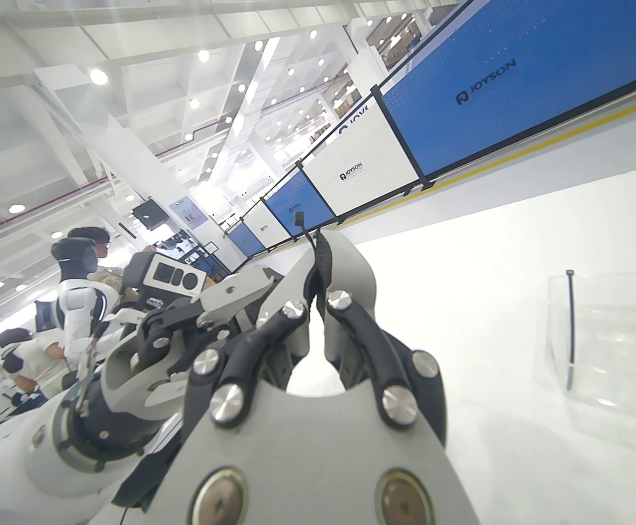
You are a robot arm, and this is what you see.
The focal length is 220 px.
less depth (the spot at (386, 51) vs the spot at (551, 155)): the spot at (551, 155)
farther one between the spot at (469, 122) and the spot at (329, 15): the spot at (329, 15)
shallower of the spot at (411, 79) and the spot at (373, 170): the spot at (411, 79)
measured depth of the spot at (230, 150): 17.5 feet
